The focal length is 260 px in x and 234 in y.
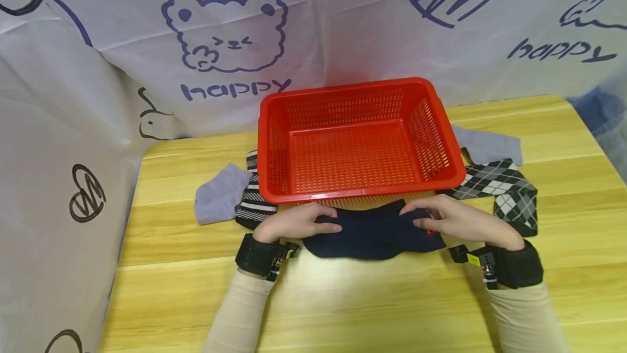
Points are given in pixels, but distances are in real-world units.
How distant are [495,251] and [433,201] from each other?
4.11 inches

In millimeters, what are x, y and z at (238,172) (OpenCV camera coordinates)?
(-168, -9, 583)

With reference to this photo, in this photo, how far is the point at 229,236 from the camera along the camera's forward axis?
1.709 ft

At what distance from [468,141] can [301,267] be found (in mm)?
461

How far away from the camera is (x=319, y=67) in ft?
1.594

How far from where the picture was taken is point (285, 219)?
40.4 centimetres

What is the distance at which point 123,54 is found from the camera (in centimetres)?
40.2

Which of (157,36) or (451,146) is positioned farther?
(451,146)

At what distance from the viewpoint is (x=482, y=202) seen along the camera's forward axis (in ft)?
1.665

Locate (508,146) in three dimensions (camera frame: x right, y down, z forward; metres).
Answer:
(0.415, -0.072, 0.555)

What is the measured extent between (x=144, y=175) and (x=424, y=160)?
0.619 meters

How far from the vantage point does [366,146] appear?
59.1 cm

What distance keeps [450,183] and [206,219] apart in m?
0.467

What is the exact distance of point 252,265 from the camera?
14.93 inches

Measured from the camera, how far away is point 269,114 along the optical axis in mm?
534

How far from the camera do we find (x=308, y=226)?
41.6 centimetres

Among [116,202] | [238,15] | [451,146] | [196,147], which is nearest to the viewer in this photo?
[238,15]

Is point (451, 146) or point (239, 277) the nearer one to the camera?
point (239, 277)

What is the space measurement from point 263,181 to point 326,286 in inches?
9.31

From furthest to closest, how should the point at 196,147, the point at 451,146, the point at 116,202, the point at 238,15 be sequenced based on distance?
the point at 196,147 → the point at 116,202 → the point at 451,146 → the point at 238,15

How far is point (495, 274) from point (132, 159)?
74.8cm

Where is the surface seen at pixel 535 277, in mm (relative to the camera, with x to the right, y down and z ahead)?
(284, 143, 332)

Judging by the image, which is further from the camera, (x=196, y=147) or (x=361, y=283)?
(x=196, y=147)
